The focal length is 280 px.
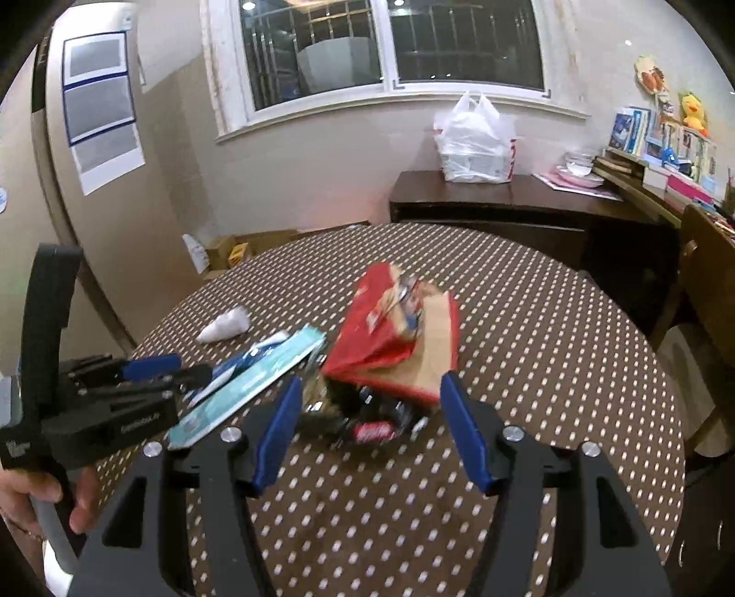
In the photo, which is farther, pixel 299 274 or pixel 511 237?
pixel 511 237

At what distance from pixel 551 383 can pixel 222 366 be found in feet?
0.859

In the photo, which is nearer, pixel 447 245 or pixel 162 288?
pixel 447 245

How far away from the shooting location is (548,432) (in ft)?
0.457

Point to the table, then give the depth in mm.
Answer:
(551, 358), 184 mm

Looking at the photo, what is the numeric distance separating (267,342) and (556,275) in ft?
1.006

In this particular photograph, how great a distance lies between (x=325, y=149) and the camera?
3.258ft

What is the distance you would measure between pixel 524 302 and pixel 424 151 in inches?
35.88

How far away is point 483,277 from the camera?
0.910ft

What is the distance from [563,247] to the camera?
2.131 ft

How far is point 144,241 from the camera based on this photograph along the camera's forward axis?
0.744 metres

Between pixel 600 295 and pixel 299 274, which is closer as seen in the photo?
pixel 600 295

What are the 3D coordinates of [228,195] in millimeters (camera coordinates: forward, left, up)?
(1188, 681, 553)

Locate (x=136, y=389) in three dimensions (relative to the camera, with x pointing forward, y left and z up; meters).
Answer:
(0.116, 0.131, -0.046)

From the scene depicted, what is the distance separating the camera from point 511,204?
25.02 inches

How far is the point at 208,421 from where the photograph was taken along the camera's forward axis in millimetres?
175

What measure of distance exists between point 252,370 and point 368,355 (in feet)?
0.366

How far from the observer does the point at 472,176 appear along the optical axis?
30.37 inches
